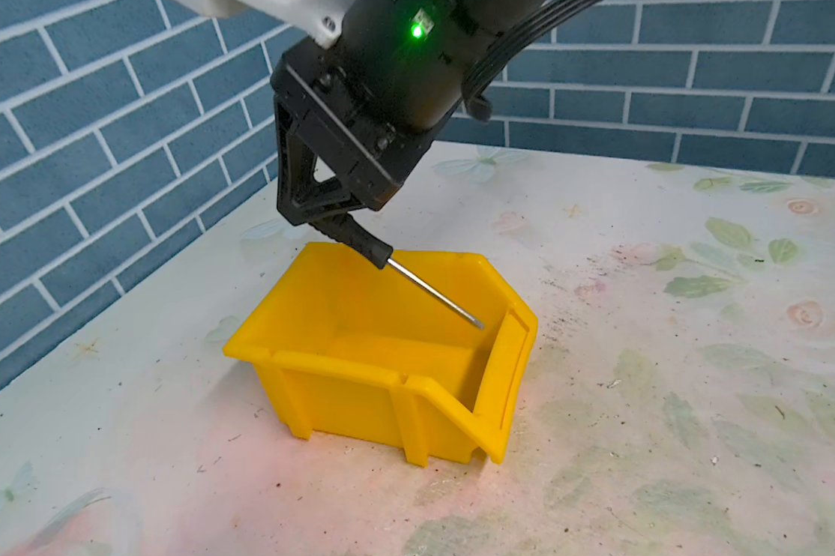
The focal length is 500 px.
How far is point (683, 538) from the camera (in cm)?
27.8
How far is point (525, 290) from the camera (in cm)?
43.7
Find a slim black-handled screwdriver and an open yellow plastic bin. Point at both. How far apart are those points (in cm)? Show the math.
Slim black-handled screwdriver: pixel (431, 288), depth ≈ 34.3 cm
Open yellow plastic bin: pixel (348, 399), depth ≈ 30.3 cm
Difference across the image ≈ 8.3 cm
Depth difference = 34.3 - 30.3 = 4.0 cm
Total distance = sqrt(difference across the image^2 + depth difference^2) = sqrt(8.3^2 + 4.0^2) = 9.2 cm
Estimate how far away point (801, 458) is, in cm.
30.0
